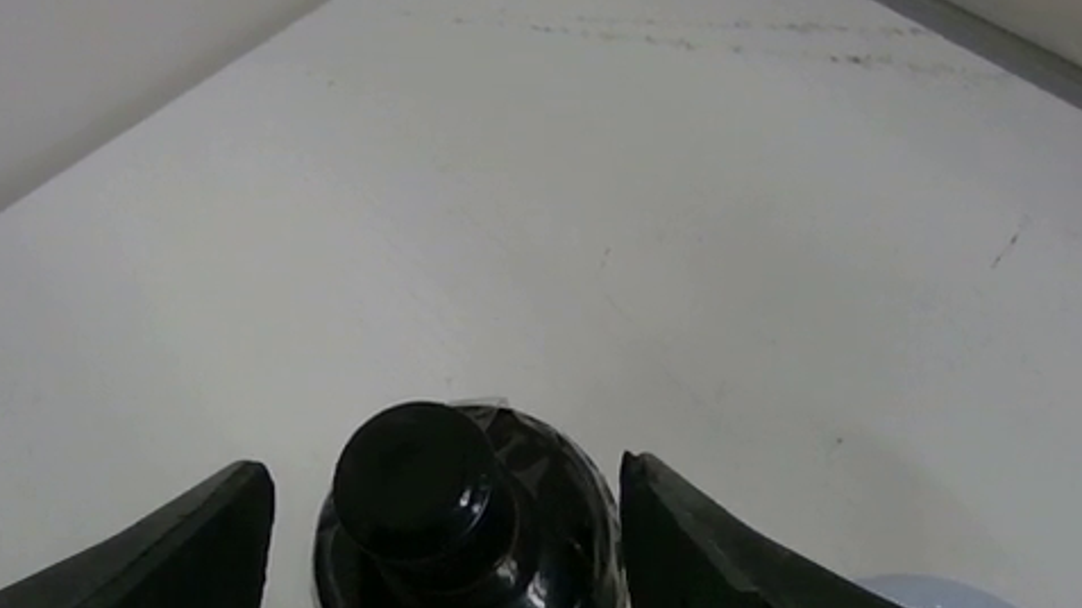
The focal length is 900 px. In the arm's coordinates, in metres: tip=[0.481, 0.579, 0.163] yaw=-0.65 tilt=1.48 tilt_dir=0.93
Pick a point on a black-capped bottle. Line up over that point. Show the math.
Black-capped bottle: at (468, 581)
Where the gripper would land: (444, 476)
Gap right in the picture ~ 0.003 m
Gap up in the picture ~ -0.018 m
Picture right, in the arm's axes = (cos(yaw), sin(yaw)) = (cos(-0.65), sin(-0.65)) = (0.796, -0.605)
Picture up, in the arm's axes = (-sin(yaw), cos(yaw)) = (0.605, 0.796)
Move = gap right * picture right + gap up * picture up = 0.003 * (0.796, -0.605) + (-0.018) * (0.605, 0.796) = (-0.009, -0.016) m
Goal = tip + move = (0.481, 0.579) + (-0.009, -0.016) = (0.472, 0.563) m
Length of the move = sqrt((-0.009)**2 + (-0.016)**2) = 0.018 m
Lined up before moving (within 0.02 m)? 0.018 < 0.02, so yes
